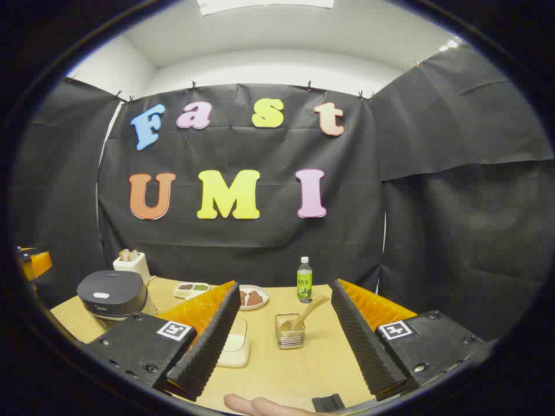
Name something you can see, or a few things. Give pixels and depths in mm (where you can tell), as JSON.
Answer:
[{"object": "wire chopstick holder", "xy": [291, 334]}, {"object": "wooden spoon", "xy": [315, 304], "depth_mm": 398}, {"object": "flat white dish", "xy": [233, 344], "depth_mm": 365}]

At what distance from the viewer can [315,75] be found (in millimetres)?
1072

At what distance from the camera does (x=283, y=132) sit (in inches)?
40.78

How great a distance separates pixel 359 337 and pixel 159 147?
4.127ft

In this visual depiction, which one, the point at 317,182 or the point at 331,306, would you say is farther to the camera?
the point at 317,182

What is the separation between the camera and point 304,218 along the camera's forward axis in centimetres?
102.3

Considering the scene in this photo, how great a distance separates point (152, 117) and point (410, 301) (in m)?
2.02

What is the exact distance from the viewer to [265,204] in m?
1.03

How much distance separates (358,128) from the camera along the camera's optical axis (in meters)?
1.02

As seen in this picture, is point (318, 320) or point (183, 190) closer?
point (318, 320)

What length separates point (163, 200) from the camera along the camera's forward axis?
932mm

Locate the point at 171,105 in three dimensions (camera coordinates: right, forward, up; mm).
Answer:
(-716, 909, 788)

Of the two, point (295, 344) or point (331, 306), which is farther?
point (331, 306)

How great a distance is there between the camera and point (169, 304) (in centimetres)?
56.2

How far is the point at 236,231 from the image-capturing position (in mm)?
999

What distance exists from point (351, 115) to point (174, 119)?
116.3 centimetres

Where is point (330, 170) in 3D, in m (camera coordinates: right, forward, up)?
(0.303, 1.018, 0.248)

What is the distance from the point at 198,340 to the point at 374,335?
0.09 m
